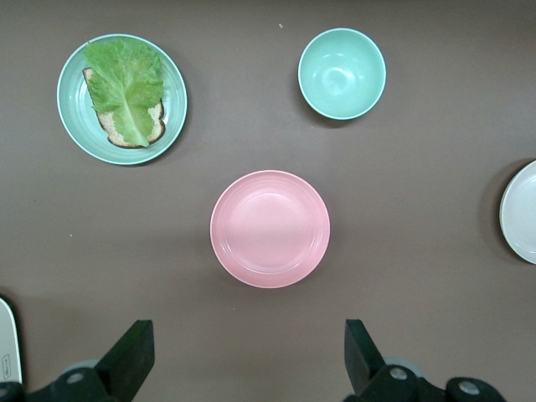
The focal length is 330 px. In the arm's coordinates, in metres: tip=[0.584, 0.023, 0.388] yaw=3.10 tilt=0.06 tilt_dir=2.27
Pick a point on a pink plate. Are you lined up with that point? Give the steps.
Pink plate: at (270, 219)
Where the gripper would land: (255, 211)
Gap right in the image ≈ 0.025 m
Gap up in the image ≈ -0.015 m
Image right, in the arm's axes = (cos(yaw), sin(yaw)) = (cos(3.10), sin(3.10)) = (-0.999, 0.042)
Image up, in the arm's axes = (-sin(yaw), cos(yaw)) = (-0.042, -0.999)
Move = gap right × image right + gap up × image up = 0.025 × (-0.999, 0.042) + (-0.015) × (-0.042, -0.999) = (-0.024, 0.016) m
Goal = tip + move = (0.584, 0.023) + (-0.024, 0.016) = (0.560, 0.039) m
Distance to move = √((-0.024)² + 0.016²) = 0.029 m
Lined up (within 0.02 m)? 0.029 ≥ 0.02, so no
